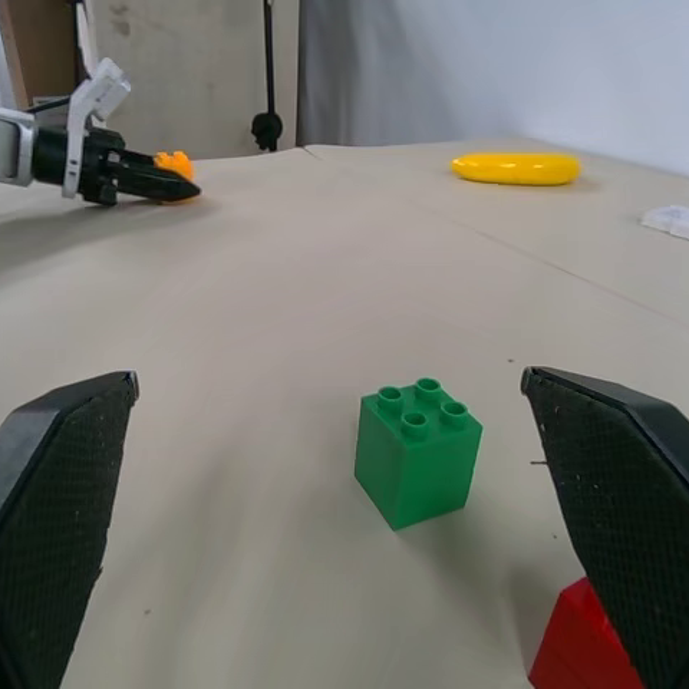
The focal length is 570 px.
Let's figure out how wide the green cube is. about 4.3 centimeters
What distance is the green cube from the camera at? about 18.5 centimeters
